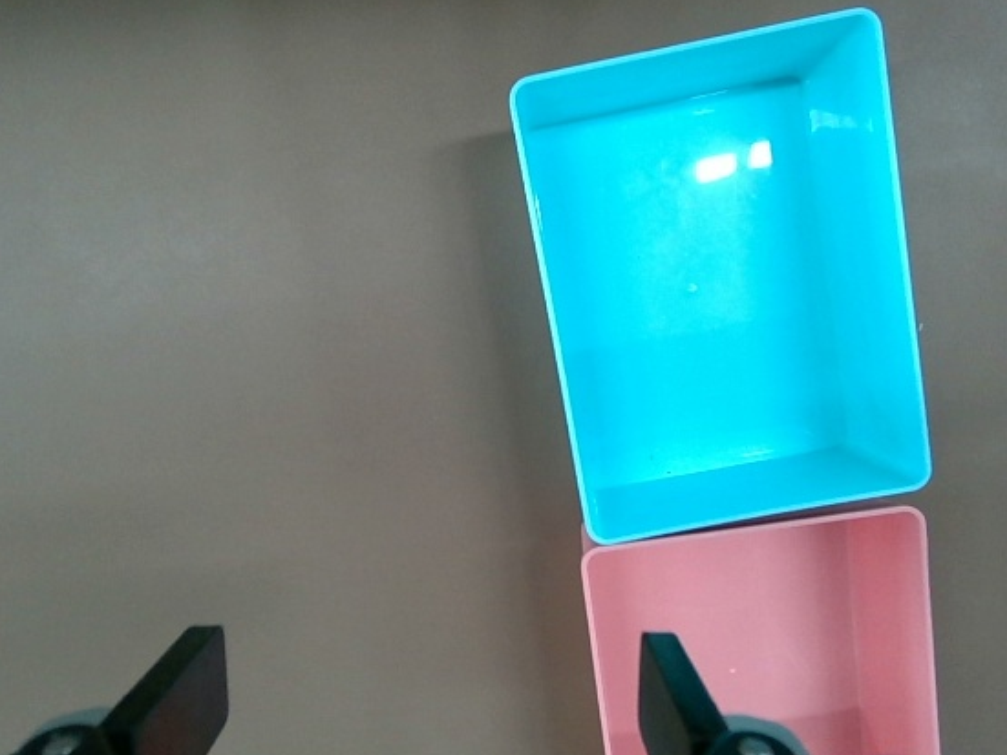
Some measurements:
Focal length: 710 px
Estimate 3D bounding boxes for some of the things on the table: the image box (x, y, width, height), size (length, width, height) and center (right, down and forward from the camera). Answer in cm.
blue plastic bin: [512, 9, 418, 534]; [32.5, 23.7, 9.2]; [15.2, -6.6, 52.7] cm

